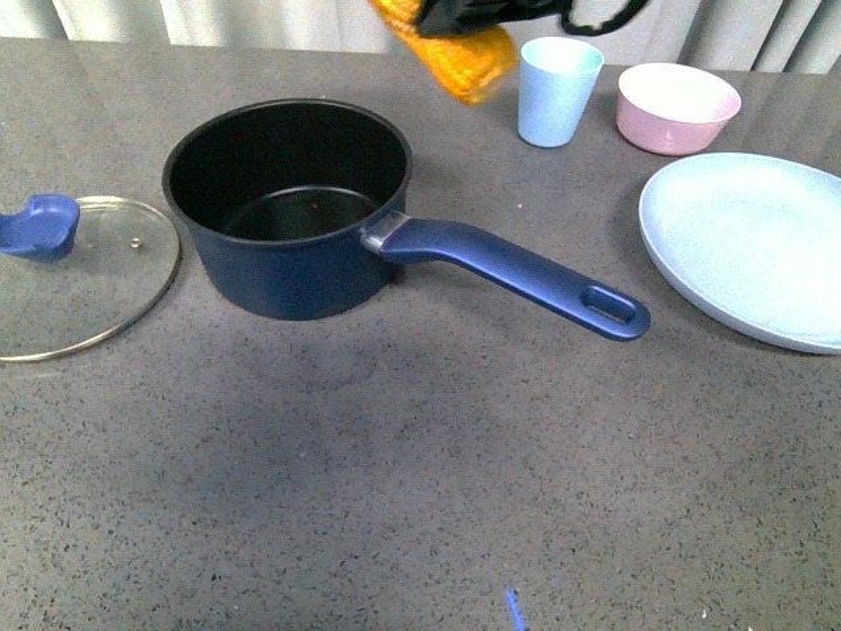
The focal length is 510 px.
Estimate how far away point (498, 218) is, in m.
0.464
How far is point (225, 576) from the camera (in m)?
0.273
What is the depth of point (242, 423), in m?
0.330
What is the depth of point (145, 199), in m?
0.460
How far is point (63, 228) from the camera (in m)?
0.369
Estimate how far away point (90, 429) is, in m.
0.329
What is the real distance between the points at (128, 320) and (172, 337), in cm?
3.7
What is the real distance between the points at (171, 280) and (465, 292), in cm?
23.3
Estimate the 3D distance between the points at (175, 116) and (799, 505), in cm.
65.1
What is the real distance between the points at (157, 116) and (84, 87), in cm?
12.8
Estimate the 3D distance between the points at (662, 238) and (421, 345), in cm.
23.0
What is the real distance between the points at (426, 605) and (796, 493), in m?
0.233
